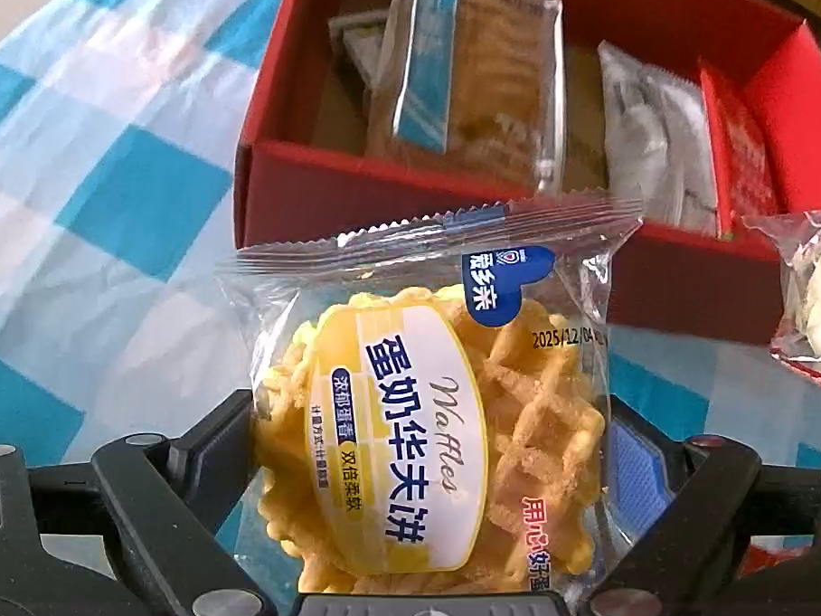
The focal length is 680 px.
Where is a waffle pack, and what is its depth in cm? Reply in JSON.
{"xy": [432, 410], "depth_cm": 11.8}
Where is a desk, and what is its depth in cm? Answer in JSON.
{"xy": [8, 219], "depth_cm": 22.7}
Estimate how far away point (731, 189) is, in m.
0.300
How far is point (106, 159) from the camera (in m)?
0.251
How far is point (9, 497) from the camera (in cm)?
7.3
